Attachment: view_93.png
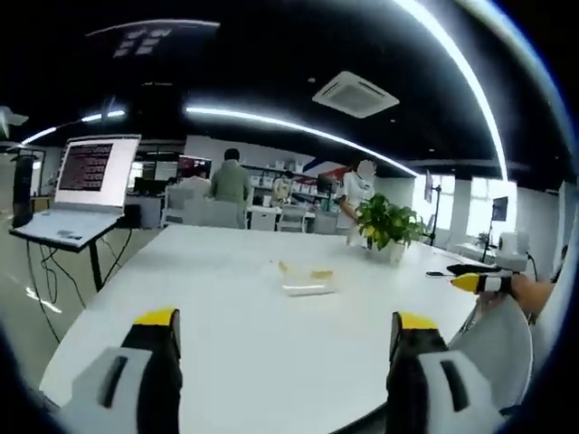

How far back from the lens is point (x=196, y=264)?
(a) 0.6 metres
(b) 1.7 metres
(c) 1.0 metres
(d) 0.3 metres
(a) 0.6 metres
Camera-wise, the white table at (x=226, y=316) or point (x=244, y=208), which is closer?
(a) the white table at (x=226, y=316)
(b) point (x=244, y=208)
(a) the white table at (x=226, y=316)
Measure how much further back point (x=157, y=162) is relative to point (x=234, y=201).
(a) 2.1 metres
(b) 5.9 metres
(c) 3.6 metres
(a) 2.1 metres
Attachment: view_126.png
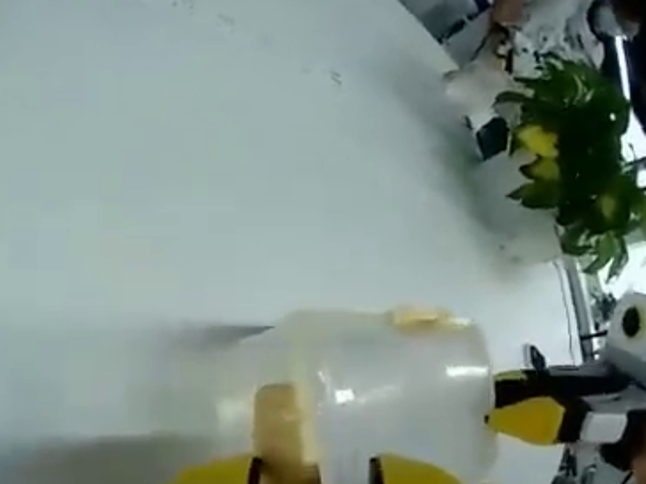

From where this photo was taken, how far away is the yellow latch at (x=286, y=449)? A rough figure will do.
0.1 metres
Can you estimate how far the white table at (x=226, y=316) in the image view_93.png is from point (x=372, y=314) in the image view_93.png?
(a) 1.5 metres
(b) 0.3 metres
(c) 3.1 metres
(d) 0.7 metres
(b) 0.3 metres
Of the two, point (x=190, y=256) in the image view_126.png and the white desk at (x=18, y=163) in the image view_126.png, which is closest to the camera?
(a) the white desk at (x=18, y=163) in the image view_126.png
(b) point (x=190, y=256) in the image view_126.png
(a) the white desk at (x=18, y=163) in the image view_126.png
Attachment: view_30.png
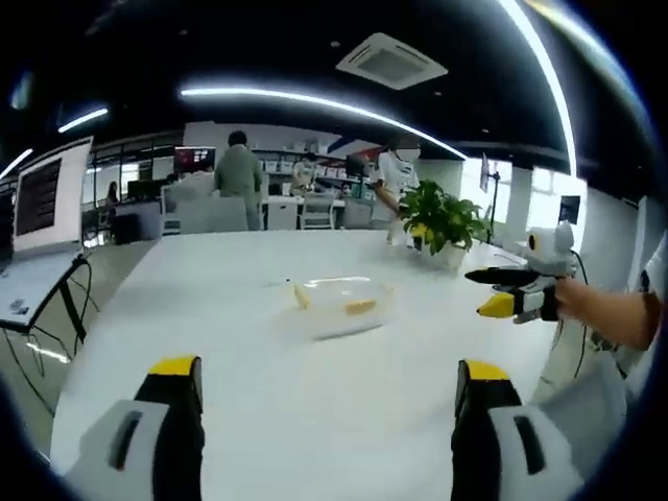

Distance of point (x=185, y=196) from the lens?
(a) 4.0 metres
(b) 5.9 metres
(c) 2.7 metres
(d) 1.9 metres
(d) 1.9 metres
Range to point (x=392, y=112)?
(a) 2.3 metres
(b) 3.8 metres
(b) 3.8 metres
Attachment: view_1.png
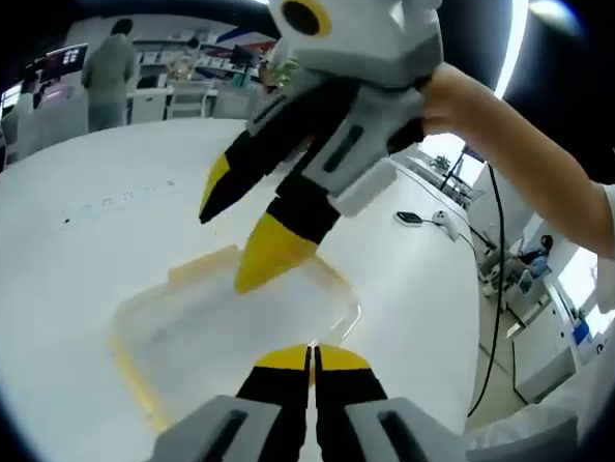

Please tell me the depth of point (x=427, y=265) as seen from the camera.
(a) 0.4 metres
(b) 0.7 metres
(a) 0.4 metres
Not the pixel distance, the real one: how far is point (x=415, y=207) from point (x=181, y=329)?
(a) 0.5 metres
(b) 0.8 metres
(b) 0.8 metres
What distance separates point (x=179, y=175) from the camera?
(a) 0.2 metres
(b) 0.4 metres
(b) 0.4 metres
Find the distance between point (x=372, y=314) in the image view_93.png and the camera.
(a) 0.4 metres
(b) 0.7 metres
(a) 0.4 metres
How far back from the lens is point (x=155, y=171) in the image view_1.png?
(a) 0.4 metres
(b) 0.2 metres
(a) 0.4 metres
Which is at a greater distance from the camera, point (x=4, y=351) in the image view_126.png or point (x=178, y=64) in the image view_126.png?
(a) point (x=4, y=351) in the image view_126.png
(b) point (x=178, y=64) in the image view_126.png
(b) point (x=178, y=64) in the image view_126.png
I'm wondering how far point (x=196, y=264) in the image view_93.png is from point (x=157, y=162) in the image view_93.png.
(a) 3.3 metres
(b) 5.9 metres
(b) 5.9 metres
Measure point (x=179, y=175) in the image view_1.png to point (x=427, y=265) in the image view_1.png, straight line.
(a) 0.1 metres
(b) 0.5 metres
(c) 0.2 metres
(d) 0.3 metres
(b) 0.5 metres
